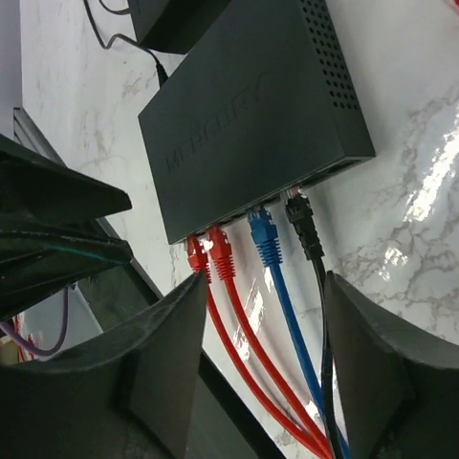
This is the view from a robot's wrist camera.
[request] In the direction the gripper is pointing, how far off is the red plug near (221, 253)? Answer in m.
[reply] ~0.061 m
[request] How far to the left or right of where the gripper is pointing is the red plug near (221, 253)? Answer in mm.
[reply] 28 mm to the left
